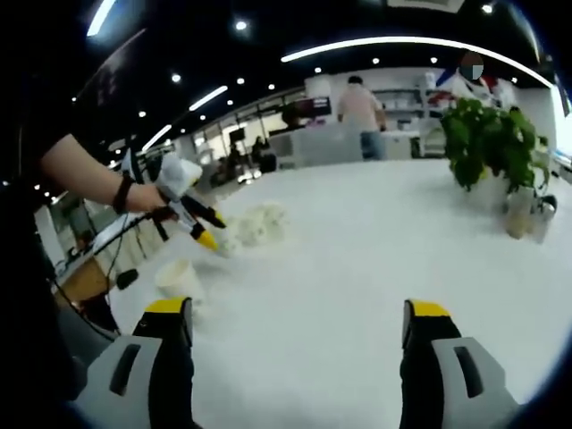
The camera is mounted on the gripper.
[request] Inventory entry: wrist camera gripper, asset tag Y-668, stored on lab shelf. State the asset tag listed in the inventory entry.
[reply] Y-668
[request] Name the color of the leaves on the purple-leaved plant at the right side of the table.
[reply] The leaves are green, not purple.
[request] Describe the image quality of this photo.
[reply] The photo is blurry and distorted by a wide-angle lens, with the white tabletop looking washed out.
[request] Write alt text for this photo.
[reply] A wide-angle view from a gripper over a white table, with a hand holding another device on the left and a potted plant on the right.
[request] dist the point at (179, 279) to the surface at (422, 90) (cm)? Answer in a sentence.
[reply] The straight-line distance between the point at (179, 279) and the surface at (422, 90) is 547.1 cm.
